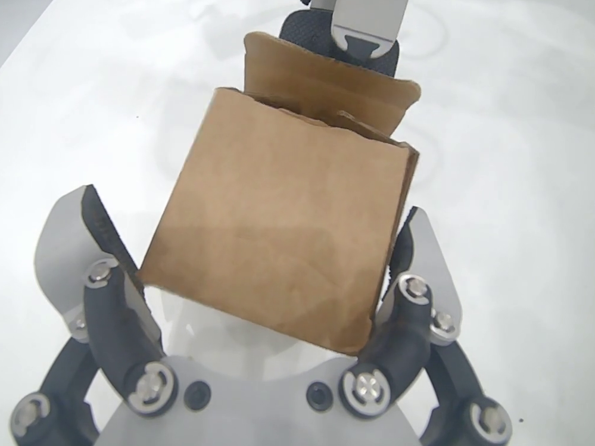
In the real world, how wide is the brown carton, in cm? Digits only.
8.2
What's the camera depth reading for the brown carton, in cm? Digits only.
10.1
